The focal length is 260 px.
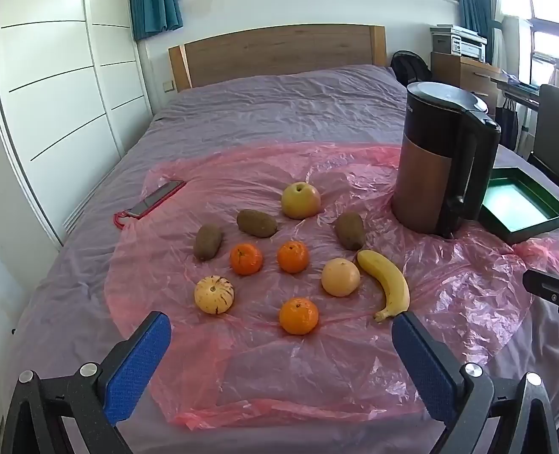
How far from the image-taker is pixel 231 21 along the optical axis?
1389mm

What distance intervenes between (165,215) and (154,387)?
0.351m

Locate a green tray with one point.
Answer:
(522,206)

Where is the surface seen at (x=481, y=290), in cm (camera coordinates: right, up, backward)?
(27.7, -8.3, -27.1)

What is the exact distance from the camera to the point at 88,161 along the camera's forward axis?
0.970 m

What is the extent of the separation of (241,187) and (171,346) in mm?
352

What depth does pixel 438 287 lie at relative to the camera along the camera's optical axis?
29.3cm

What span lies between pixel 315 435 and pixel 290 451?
1.09 inches

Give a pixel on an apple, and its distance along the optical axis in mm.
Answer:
(300,200), 445 mm

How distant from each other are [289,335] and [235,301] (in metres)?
0.094

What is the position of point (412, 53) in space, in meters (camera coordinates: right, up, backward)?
(1.026, 1.363, -1.501)

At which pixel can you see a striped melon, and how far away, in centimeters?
[213,294], 31.6 centimeters

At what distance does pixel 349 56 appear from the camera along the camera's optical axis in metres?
1.537

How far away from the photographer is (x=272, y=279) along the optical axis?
0.357 m

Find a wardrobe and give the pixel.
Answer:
(57, 92)

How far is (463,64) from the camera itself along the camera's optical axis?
1.236 m

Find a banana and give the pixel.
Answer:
(389, 283)

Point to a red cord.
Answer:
(117, 221)

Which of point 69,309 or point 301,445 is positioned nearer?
point 301,445

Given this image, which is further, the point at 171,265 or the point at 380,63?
the point at 380,63

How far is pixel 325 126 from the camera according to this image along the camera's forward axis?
83.9 centimetres

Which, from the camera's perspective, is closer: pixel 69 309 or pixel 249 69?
pixel 69 309

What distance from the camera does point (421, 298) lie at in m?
0.288
